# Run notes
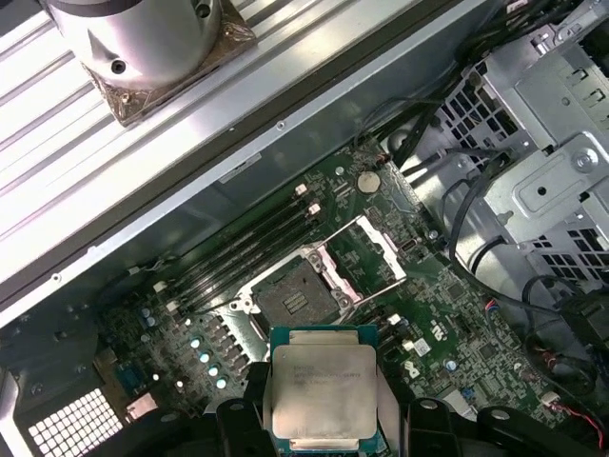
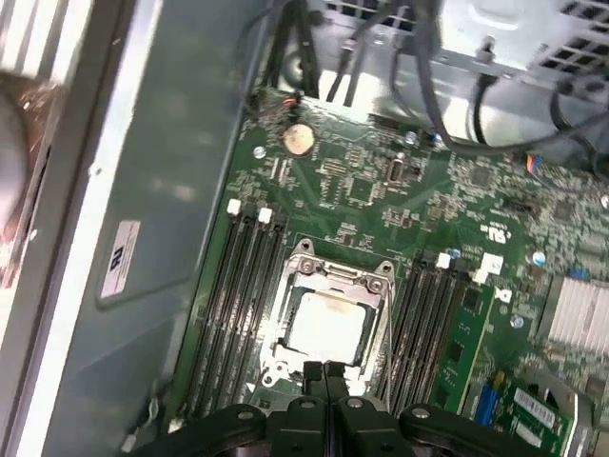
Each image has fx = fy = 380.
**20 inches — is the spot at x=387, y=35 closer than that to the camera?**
Yes.

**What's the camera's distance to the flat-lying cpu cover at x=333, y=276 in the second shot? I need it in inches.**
Approx. 9.7 inches.

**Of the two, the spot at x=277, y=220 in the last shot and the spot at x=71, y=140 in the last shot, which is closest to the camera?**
The spot at x=71, y=140 in the last shot.

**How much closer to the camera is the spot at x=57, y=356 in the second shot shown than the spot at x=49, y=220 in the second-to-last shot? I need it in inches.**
10.3 inches.

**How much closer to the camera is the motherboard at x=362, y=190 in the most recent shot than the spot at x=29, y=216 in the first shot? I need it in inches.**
4.6 inches.

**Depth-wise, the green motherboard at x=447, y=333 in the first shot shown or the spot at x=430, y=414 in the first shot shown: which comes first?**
The spot at x=430, y=414 in the first shot shown.

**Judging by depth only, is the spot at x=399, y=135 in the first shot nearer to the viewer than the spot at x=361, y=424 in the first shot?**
No.

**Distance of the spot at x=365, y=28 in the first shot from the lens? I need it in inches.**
Approx. 14.8 inches.

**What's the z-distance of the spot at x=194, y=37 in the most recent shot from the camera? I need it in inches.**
Approx. 5.6 inches.

